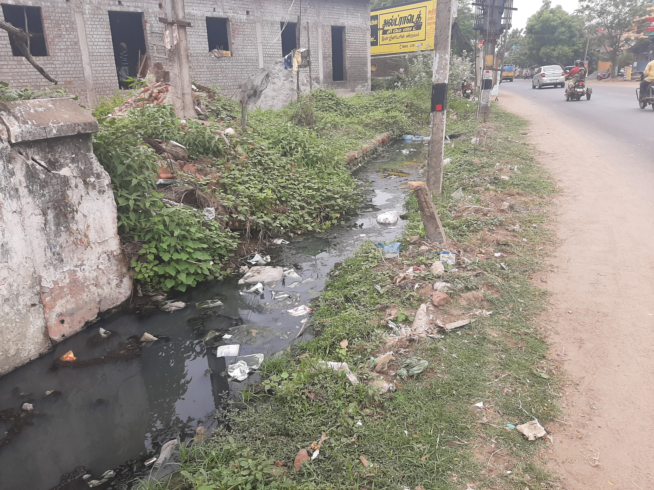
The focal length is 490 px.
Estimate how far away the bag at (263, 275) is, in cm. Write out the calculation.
Edges: (243, 275), (282, 277)
Real size ~ 33.4 cm
Size in the image = sqrt((282 - 243)**2 + (277 - 275)**2) = 39 px
Distance from the camera = focal length * real size / size in the image = 490 * 33.4 / 39 = 419.6 cm
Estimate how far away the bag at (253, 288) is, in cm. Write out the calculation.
Edges: (246, 290), (263, 292)
Real size ~ 13.9 cm
Size in the image = sqrt((263 - 246)**2 + (292 - 290)**2) = 17 px
Distance from the camera = focal length * real size / size in the image = 490 * 13.9 / 17 = 400.6 cm
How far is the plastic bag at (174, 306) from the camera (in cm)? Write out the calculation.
Edges: (161, 310), (184, 303)
Real size ~ 18.2 cm
Size in the image = sqrt((184 - 161)**2 + (310 - 303)**2) = 24 px
Distance from the camera = focal length * real size / size in the image = 490 * 18.2 / 24 = 371.6 cm
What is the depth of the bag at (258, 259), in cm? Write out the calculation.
Edges: (248, 259), (270, 261)
Real size ~ 20.6 cm
Size in the image = sqrt((270 - 248)**2 + (261 - 259)**2) = 22 px
Distance from the camera = focal length * real size / size in the image = 490 * 20.6 / 22 = 458.8 cm
